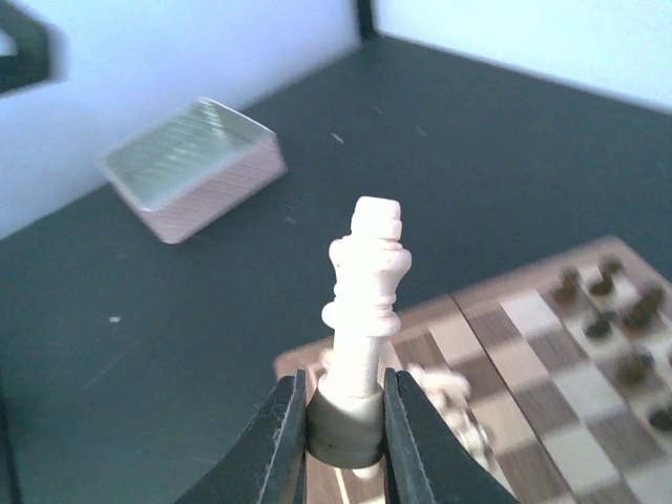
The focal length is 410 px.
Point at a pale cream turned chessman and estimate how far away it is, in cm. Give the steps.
Location: (343, 412)
Endpoints: (338, 467), (379, 199)
Span in the image = sqrt((379 - 338)**2 + (467 - 199)**2) = 271 px
Physical span ~ 5.6 cm
Distance from the camera = focal length * physical span / span in the image = 410 * 5.6 / 271 = 8.5 cm
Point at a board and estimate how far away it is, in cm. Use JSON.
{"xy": [570, 433], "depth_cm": 23.9}
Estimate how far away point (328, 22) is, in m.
0.748
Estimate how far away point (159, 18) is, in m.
0.578
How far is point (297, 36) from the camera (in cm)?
72.6
